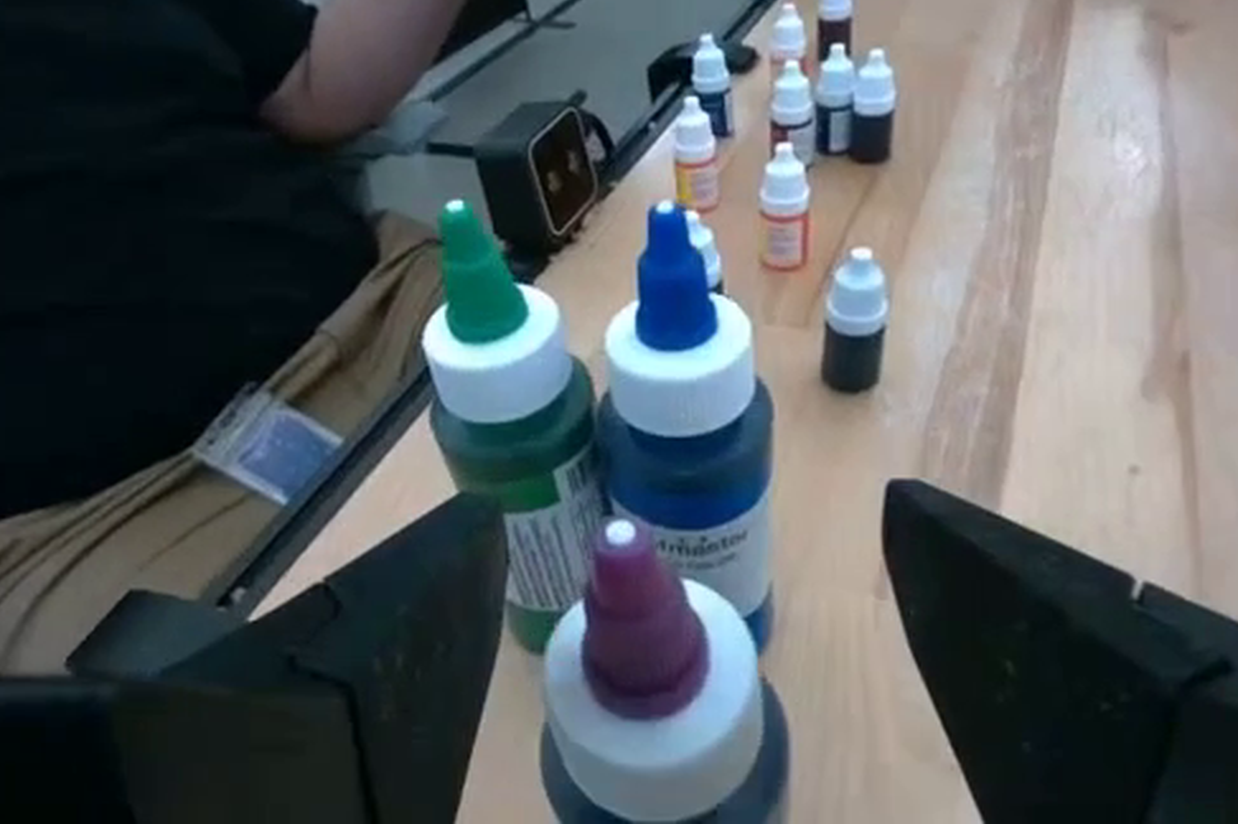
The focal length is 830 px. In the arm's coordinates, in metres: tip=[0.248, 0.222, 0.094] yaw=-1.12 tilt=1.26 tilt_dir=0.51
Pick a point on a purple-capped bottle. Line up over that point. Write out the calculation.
Purple-capped bottle: at (662, 733)
Where the gripper would land: below the picture
Offset right in the picture ≈ -0.007 m
Offset up in the picture ≈ -0.026 m, after correcting for the viewing angle (in raw pixels, the point is above the landing spot)
Picture right, in the arm's axes = (cos(yaw), sin(yaw)) = (cos(-1.12), sin(-1.12)) = (0.436, -0.900)
Picture up, in the arm's axes = (-sin(yaw), cos(yaw)) = (0.900, 0.436)
Move = offset right * picture right + offset up * picture up = -0.007 * (0.436, -0.900) + (-0.026) * (0.900, 0.436) = (-0.026, -0.005) m
Target = tip + move = (0.248, 0.222) + (-0.026, -0.005) = (0.222, 0.217) m
Distance to move = sqrt((-0.026)^2 + (-0.005)^2) = 0.026 m
Lined up to begin with (within 0.02 m)? 0.026 >= 0.02, so no
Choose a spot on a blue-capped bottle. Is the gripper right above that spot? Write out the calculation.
Blue-capped bottle: at (685, 408)
Where the gripper would land: below the picture
Offset right in the picture ≈ -0.001 m
Offset up in the picture ≈ 0.036 m
Picture right, in the arm's axes = (cos(yaw), sin(yaw)) = (cos(-1.12), sin(-1.12)) = (0.436, -0.900)
Picture up, in the arm's axes = (-sin(yaw), cos(yaw)) = (0.900, 0.436)
Move = offset right * picture right + offset up * picture up = -0.001 * (0.436, -0.900) + 0.036 * (0.900, 0.436) = (0.032, 0.017) m
Target = tip + move = (0.248, 0.222) + (0.032, 0.017) = (0.280, 0.239) m
Distance to move = sqrt(0.032^2 + 0.017^2) = 0.036 m
Lined up (within 0.02 m)? 0.036 >= 0.02, so no
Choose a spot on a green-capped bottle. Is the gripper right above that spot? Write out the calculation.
Green-capped bottle: at (509, 415)
Where the gripper would land: below the picture
Offset right in the picture ≈ -0.035 m
Offset up in the picture ≈ 0.043 m
Picture right, in the arm's axes = (cos(yaw), sin(yaw)) = (cos(-1.12), sin(-1.12)) = (0.436, -0.900)
Picture up, in the arm's axes = (-sin(yaw), cos(yaw)) = (0.900, 0.436)
Move = offset right * picture right + offset up * picture up = -0.035 * (0.436, -0.900) + 0.043 * (0.900, 0.436) = (0.023, 0.050) m
Target = tip + move = (0.248, 0.222) + (0.023, 0.050) = (0.271, 0.272) m
Distance to move = sqrt(0.023^2 + 0.050^2) = 0.055 m
Lined up (within 0.02 m)? 0.055 >= 0.02, so no
